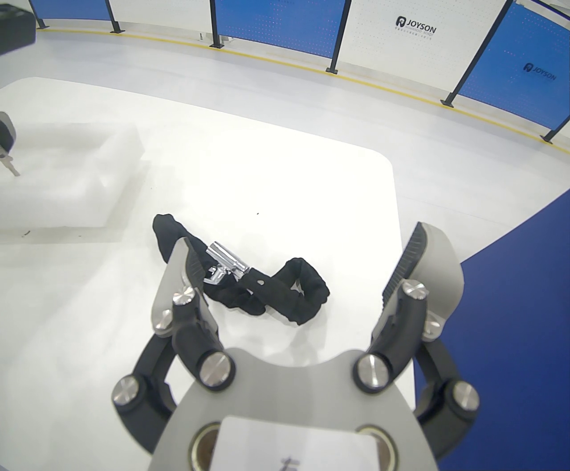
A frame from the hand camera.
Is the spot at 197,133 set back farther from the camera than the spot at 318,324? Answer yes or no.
yes

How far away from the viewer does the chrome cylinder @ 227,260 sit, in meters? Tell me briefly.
Estimated at 0.231 meters.

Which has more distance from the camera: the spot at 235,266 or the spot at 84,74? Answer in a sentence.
I think the spot at 84,74.

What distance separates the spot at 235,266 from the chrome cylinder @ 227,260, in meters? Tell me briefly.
Around 0.012 meters.

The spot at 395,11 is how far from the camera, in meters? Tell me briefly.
Somewhere near 2.087 meters.

